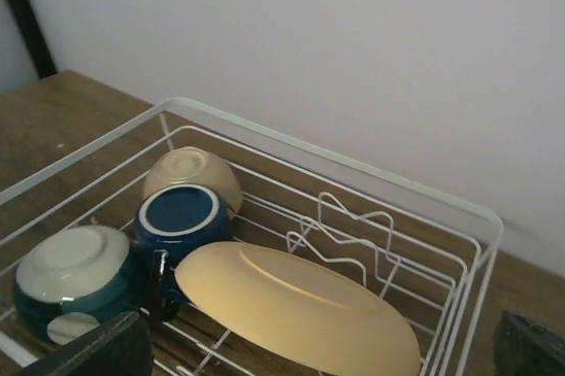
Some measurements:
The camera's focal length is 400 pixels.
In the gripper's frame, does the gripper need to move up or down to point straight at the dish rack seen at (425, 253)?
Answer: down
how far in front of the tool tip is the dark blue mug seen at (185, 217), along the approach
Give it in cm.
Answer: 24.4 centimetres
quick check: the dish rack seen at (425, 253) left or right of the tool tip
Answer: right
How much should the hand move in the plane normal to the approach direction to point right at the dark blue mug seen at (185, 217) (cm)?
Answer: 12.3 centimetres to the left, 10.2 centimetres down
